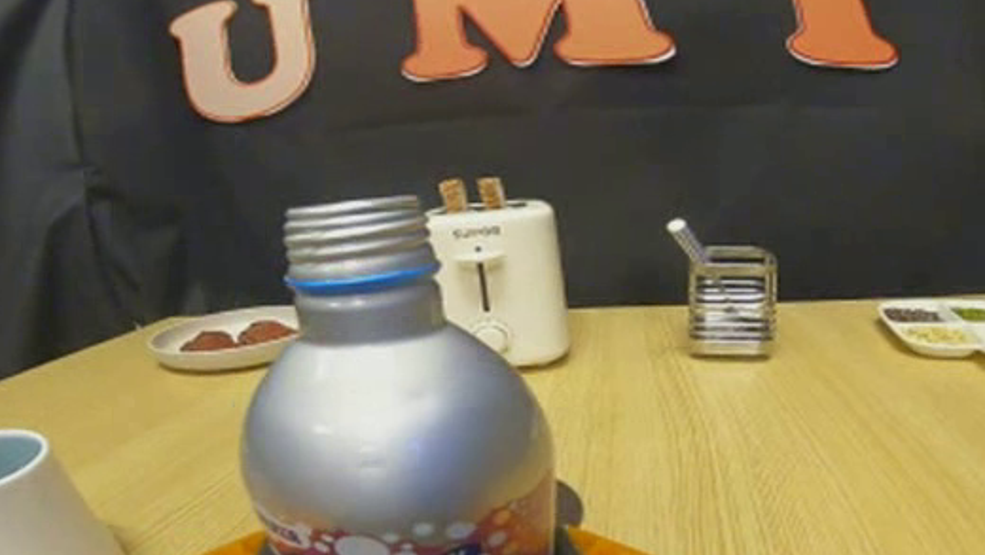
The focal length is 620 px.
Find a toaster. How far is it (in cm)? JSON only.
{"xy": [502, 277], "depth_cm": 52.0}
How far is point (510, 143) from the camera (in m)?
0.784
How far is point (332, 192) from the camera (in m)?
0.908
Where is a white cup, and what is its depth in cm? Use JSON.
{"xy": [8, 525], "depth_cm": 19.9}
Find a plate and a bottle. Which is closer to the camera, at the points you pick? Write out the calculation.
Plate: pixel (179, 358), depth: about 62.0 cm
Bottle: pixel (400, 472), depth: about 10.4 cm
Depths: 10.4 < 62.0
Answer: bottle
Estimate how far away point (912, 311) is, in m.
0.482
